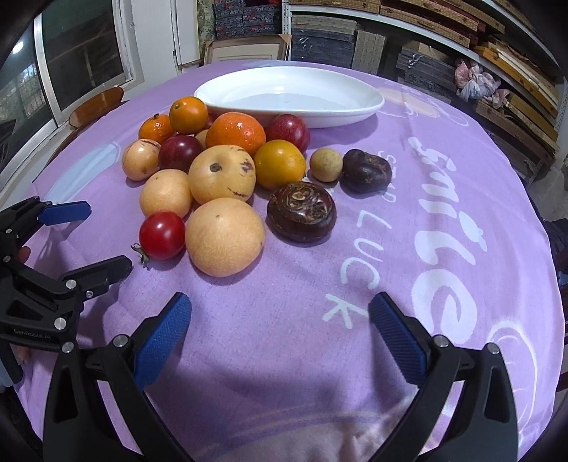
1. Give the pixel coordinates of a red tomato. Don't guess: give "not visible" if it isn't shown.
[162, 235]
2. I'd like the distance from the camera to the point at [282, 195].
Roughly 11.5 cm.
